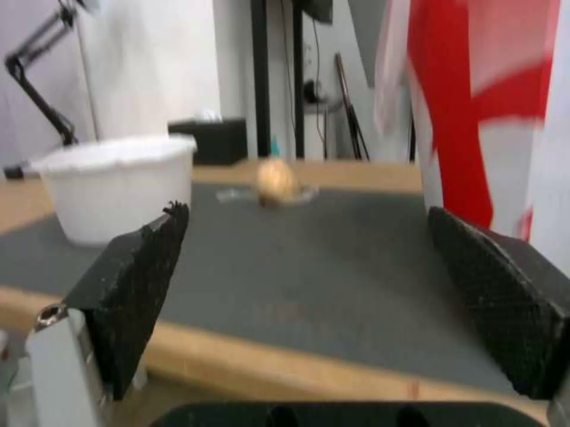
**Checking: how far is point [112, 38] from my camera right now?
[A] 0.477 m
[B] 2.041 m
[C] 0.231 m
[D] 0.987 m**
D

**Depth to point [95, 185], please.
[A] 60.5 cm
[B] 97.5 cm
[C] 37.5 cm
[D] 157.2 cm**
C

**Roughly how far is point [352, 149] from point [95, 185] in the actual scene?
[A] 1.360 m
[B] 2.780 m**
B

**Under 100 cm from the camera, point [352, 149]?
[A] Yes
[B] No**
B

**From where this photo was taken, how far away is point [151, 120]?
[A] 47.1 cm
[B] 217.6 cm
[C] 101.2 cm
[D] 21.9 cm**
C

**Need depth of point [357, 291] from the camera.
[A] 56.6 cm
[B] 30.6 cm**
B

